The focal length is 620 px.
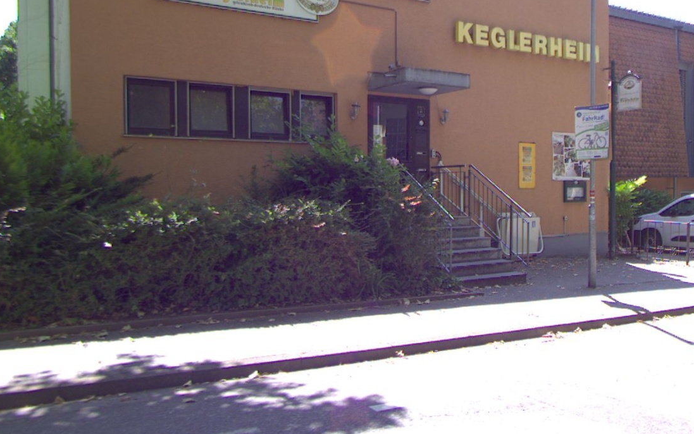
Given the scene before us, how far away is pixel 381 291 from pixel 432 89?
4996mm

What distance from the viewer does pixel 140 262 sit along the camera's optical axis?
700cm

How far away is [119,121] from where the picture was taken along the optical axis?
991cm

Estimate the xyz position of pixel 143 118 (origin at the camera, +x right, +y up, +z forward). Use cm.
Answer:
(-327, 154, 1017)

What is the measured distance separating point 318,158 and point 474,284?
3246 millimetres

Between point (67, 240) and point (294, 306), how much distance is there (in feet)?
8.91

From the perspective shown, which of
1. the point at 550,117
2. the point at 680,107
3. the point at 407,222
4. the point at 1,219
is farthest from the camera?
the point at 680,107

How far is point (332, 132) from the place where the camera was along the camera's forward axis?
11.5m

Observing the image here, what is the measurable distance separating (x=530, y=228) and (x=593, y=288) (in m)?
3.89

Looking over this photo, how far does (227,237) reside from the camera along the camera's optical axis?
784cm

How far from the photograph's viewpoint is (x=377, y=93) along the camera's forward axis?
12.1 m

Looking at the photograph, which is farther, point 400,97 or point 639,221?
point 639,221

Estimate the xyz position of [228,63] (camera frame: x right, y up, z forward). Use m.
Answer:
(-2.02, 2.51, 10.65)

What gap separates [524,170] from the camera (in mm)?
14086

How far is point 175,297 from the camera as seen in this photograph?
7.18m

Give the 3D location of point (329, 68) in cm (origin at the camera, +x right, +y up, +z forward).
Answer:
(-31, 268, 1160)

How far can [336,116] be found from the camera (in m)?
11.7

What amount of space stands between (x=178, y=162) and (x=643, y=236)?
14.6 meters

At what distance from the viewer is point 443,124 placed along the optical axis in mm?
12928

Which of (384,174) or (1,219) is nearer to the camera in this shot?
(1,219)

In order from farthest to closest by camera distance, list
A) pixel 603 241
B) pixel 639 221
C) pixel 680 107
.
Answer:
pixel 680 107 → pixel 639 221 → pixel 603 241

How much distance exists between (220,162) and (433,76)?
159 inches
